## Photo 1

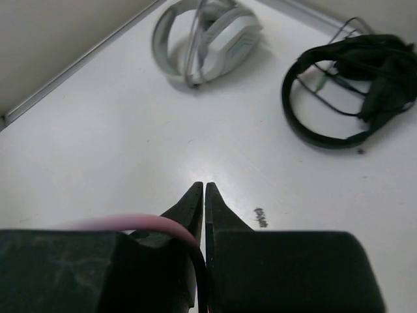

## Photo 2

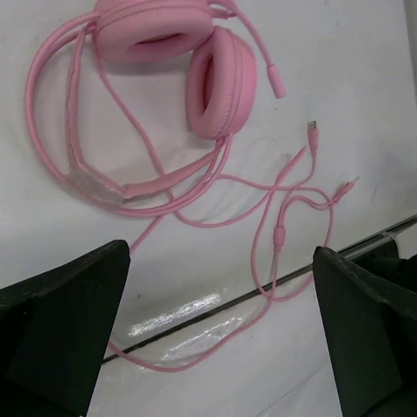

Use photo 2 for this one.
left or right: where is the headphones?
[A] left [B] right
A
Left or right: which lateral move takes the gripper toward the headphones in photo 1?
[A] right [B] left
A
